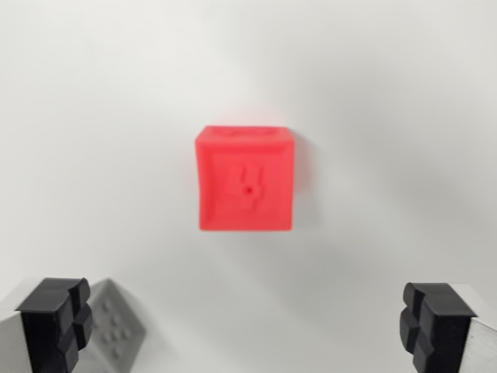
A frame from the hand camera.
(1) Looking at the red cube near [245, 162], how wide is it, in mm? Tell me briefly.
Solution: To grasp the red cube near [245, 162], the gripper must open about 53 millimetres.
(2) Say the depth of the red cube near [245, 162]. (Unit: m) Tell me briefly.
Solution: In this image, the depth of the red cube near [245, 162] is roughly 0.219 metres.
